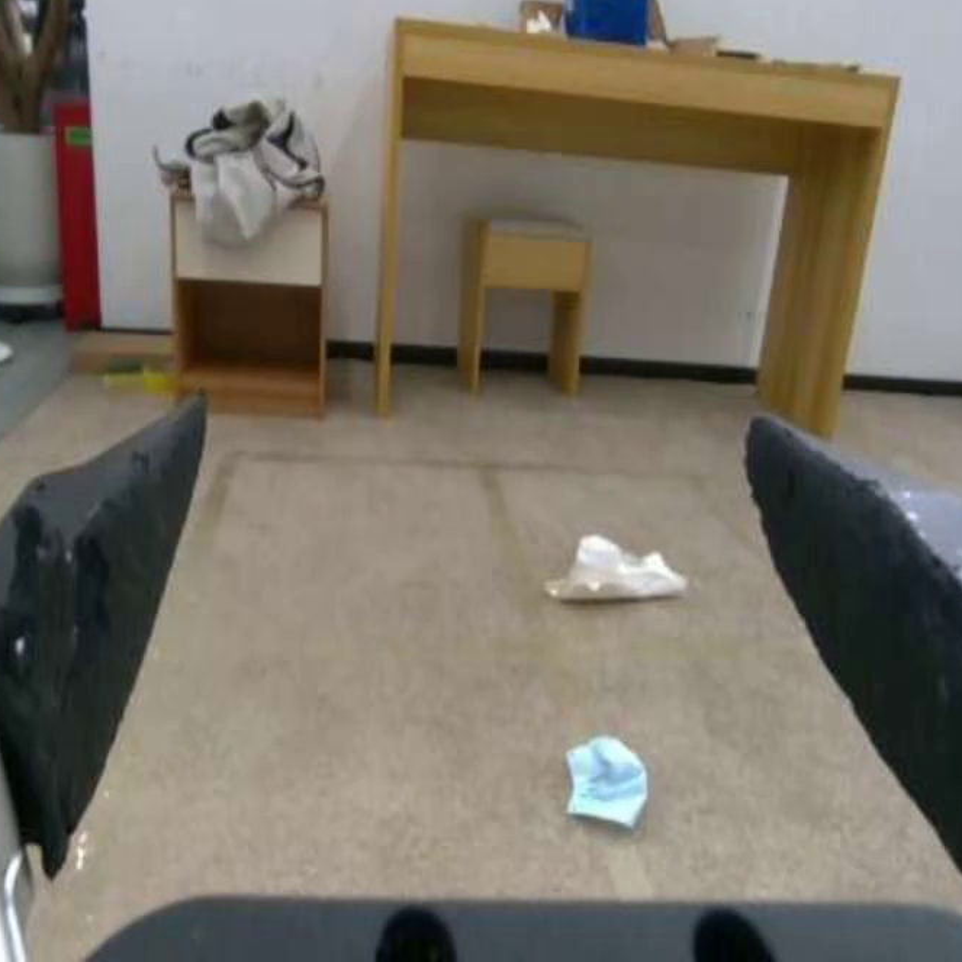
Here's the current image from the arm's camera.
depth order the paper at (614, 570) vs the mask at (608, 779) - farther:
paper
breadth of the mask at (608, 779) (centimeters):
9.9
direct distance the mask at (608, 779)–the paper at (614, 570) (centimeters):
40.7
